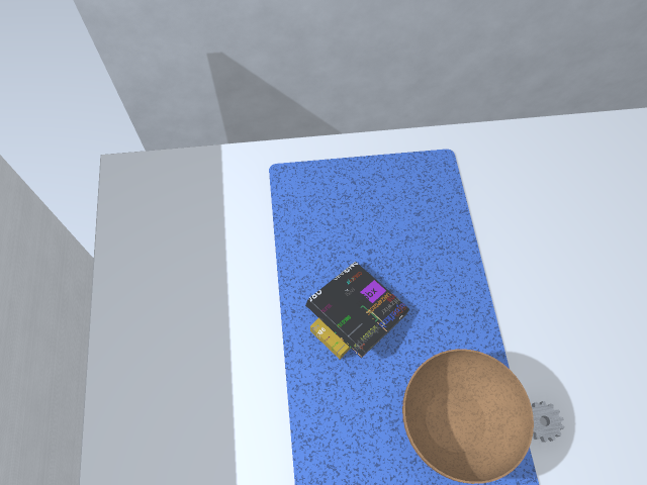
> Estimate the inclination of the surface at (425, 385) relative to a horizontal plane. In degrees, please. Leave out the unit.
49
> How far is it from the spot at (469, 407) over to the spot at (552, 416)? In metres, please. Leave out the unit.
0.103
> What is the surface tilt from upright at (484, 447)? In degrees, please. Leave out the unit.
50
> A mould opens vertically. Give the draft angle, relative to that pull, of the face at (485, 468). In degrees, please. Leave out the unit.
33
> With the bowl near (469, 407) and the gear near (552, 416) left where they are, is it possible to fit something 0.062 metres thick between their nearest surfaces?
No.
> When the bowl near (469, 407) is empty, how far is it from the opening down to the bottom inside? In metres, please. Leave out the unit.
0.063
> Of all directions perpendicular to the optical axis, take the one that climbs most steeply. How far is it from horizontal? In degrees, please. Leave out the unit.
25
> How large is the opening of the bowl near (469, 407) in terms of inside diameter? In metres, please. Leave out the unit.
0.146
